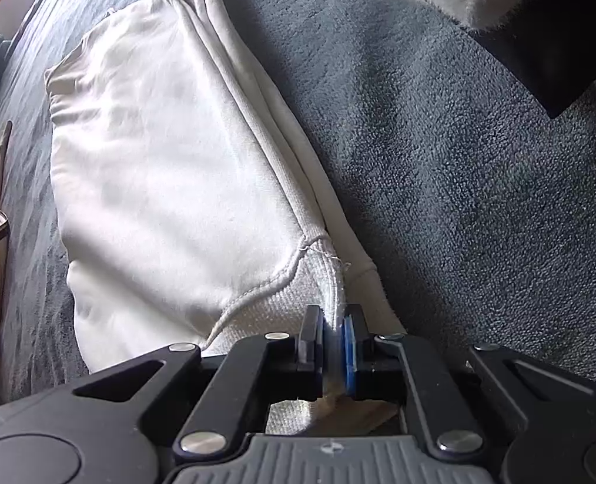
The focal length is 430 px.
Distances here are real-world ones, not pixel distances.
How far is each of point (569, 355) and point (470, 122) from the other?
0.352ft

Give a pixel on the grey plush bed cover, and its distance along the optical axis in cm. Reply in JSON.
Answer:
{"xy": [484, 185], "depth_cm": 16.9}

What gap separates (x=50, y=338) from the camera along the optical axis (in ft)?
1.362

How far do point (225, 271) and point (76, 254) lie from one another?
226mm

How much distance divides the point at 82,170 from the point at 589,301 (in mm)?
419

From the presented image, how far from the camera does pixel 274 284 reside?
17.2 centimetres

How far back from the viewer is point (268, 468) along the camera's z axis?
5.6 centimetres

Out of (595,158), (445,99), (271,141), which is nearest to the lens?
(595,158)

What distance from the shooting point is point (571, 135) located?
0.148m

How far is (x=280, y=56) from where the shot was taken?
0.881 ft

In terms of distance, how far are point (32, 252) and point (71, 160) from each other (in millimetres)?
184

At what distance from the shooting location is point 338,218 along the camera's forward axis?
0.203m

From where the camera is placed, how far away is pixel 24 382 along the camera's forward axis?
46.6 cm

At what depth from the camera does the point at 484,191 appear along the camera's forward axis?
0.552 feet

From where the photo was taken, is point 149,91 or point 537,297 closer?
point 537,297

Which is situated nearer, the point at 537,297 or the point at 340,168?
the point at 537,297

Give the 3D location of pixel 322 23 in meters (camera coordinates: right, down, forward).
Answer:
(0.014, -0.135, 0.249)

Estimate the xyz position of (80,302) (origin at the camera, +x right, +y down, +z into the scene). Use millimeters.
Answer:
(-178, 51, 326)
